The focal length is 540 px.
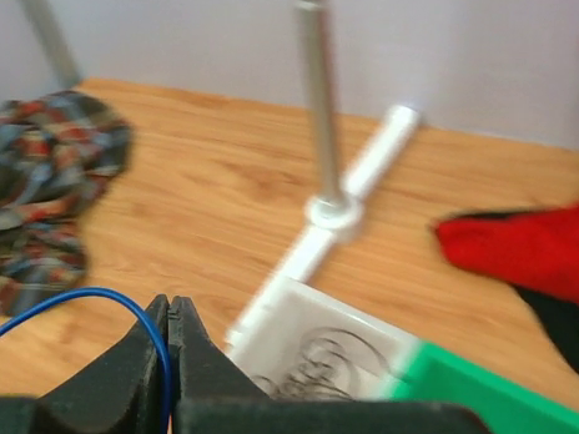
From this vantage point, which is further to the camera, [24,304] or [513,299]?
[24,304]

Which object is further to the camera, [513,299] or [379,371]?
[513,299]

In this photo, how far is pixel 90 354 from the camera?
522mm

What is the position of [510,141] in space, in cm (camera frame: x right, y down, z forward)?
(24.5, -8.4, 66.2)

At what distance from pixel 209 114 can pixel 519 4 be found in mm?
399

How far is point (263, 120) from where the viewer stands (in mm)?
748

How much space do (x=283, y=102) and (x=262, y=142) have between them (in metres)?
0.083

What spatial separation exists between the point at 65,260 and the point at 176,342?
1.754 ft

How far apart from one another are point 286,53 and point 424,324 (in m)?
0.386

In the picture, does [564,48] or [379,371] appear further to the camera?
[564,48]

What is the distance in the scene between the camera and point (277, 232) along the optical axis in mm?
606

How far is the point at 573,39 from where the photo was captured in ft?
1.850

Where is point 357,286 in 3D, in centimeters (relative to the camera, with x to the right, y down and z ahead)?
(6.5, 6.9, 54.8)

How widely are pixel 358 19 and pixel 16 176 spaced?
446 millimetres

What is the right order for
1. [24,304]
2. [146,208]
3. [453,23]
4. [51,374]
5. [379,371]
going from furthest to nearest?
[146,208] → [453,23] → [24,304] → [51,374] → [379,371]

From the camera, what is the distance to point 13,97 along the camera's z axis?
0.813 meters

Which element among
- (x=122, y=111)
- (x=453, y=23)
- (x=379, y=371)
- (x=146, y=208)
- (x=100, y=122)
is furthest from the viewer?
(x=122, y=111)

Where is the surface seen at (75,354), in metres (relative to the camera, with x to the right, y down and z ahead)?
(-0.221, 0.143, 0.524)

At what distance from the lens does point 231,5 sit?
68.6 centimetres

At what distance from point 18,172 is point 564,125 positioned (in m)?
0.623

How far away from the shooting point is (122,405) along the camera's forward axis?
71 mm

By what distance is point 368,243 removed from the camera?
1.915ft

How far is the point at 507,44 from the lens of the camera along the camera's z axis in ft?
1.939
